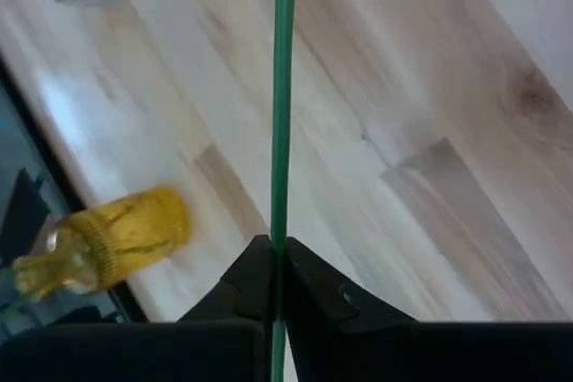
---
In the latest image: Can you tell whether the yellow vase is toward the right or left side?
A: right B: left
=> B
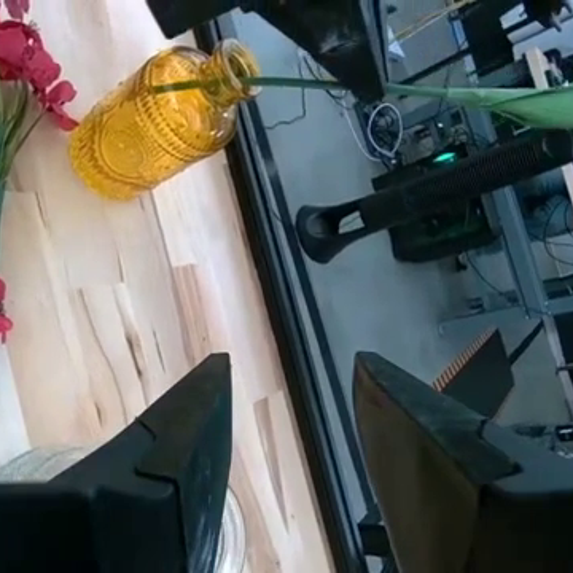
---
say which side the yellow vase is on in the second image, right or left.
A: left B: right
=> A
